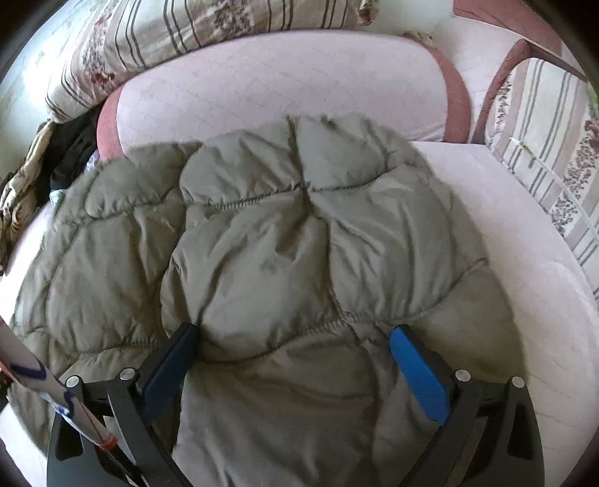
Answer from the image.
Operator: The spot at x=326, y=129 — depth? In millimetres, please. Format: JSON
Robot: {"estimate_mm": 159}
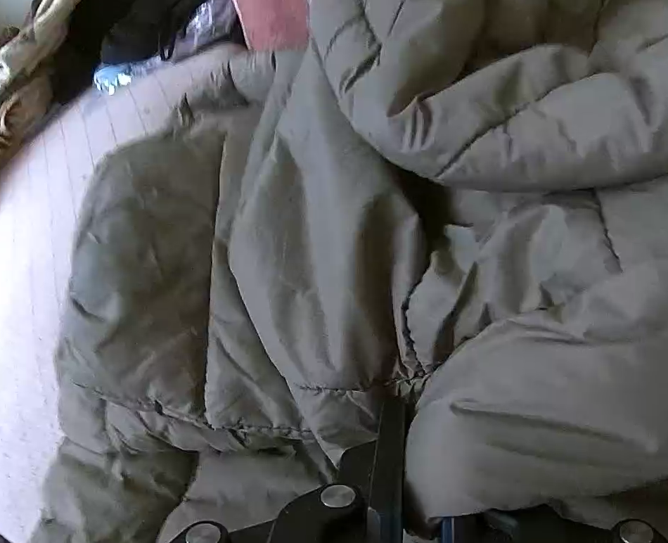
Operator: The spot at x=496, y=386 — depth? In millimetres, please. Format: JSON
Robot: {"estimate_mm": 73}
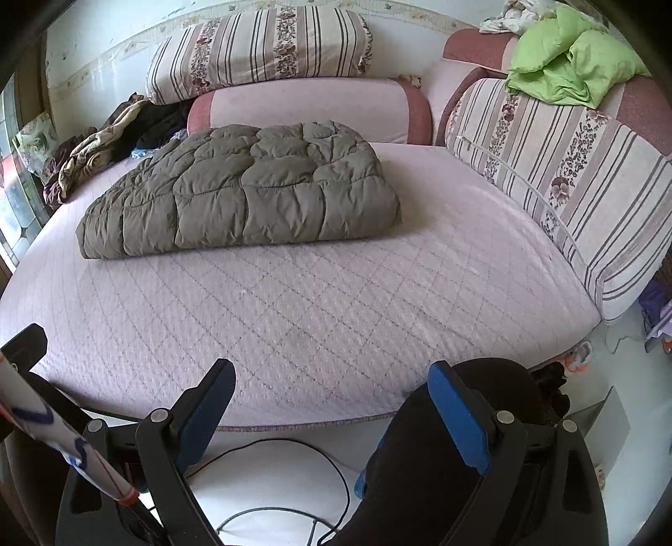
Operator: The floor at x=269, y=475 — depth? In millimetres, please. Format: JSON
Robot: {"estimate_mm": 468}
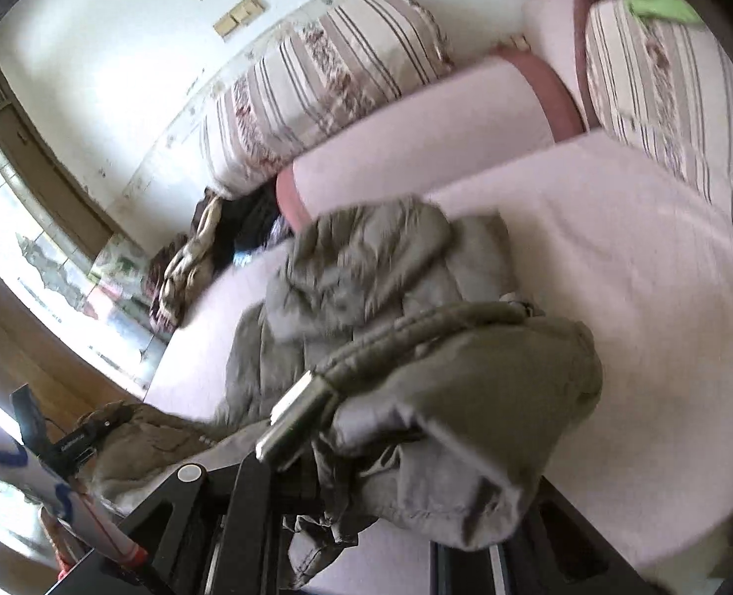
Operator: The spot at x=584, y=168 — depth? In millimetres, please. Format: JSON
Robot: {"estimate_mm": 421}
